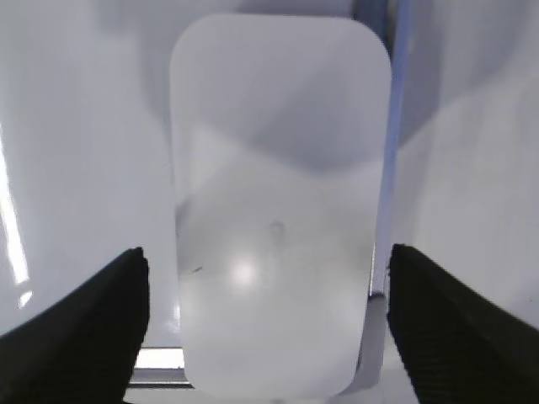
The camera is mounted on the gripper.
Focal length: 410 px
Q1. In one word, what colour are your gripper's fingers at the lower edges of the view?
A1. Black

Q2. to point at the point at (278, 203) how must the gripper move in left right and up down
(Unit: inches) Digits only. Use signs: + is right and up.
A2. (0.1, 0.8)

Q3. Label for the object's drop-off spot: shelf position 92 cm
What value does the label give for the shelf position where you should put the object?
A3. The label gives a shelf position of 92 cm.

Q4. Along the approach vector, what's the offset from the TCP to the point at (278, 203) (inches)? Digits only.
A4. 0.3

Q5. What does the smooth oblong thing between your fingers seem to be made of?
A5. Possibly smooth plastic

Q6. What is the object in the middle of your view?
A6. It is a flat, pale, oblong object with rounded corners, though I can't tell exactly what it is.

